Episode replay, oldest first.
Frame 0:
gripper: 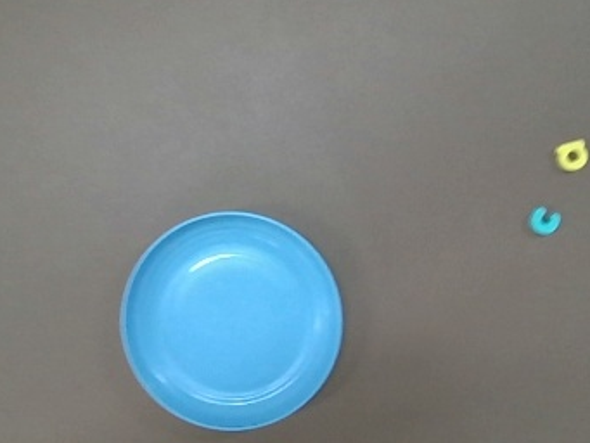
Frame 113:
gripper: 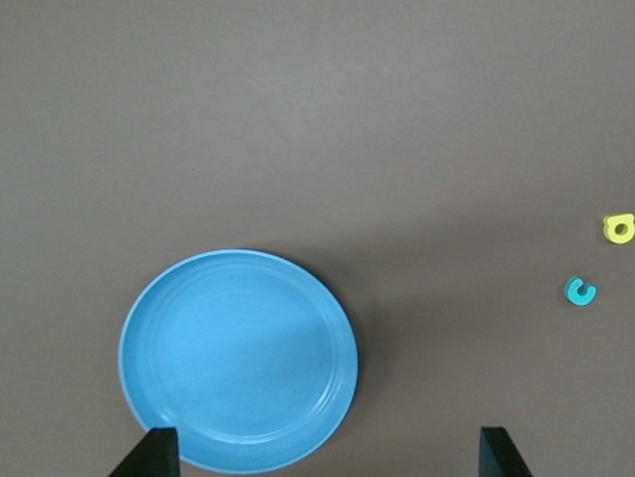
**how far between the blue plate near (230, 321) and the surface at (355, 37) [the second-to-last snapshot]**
~283 millimetres

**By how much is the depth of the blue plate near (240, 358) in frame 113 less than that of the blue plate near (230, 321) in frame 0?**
164 millimetres

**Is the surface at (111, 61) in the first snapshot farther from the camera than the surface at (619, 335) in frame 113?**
Yes

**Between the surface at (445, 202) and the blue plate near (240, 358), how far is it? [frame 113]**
~221 millimetres

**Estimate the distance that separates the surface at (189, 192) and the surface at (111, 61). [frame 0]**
~140 millimetres

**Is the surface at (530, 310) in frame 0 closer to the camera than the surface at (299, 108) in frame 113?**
No

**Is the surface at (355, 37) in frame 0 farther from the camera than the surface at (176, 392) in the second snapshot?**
Yes

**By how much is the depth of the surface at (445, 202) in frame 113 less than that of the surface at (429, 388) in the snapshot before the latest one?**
206 millimetres

